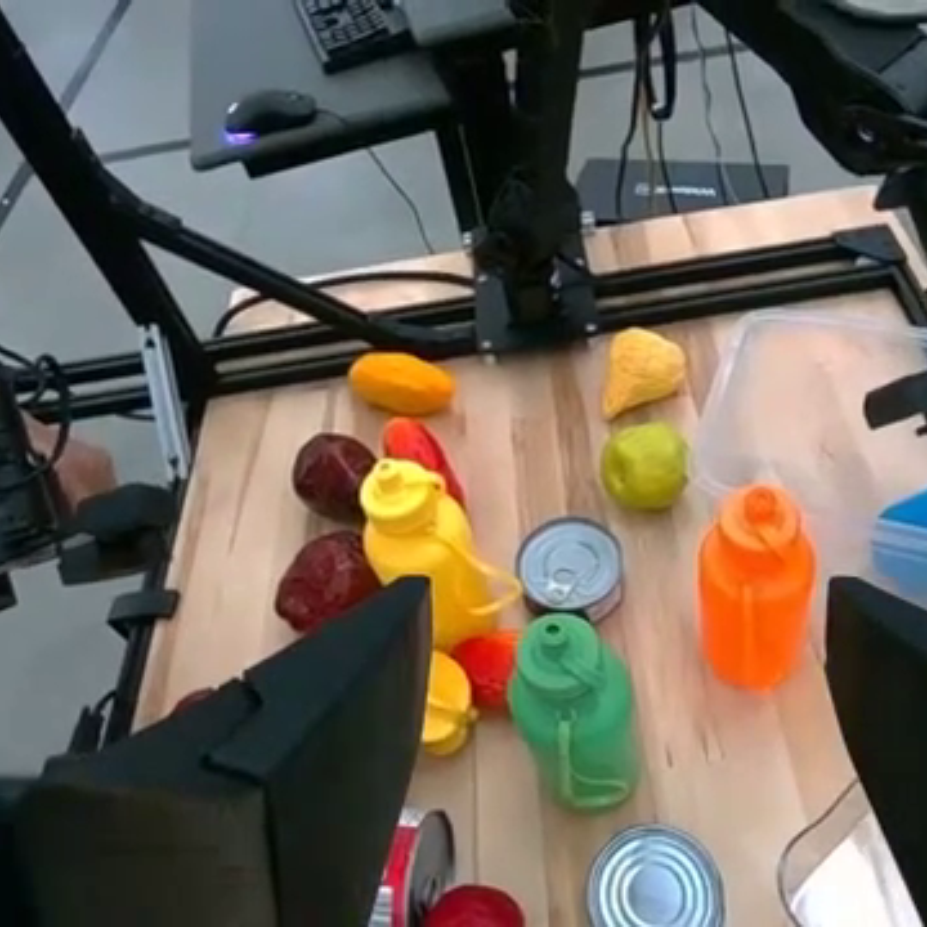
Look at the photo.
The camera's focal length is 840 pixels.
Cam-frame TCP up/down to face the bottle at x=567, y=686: Down.
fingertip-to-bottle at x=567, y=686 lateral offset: Left by 0.001 metres.
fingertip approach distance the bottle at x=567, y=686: 0.277 metres.
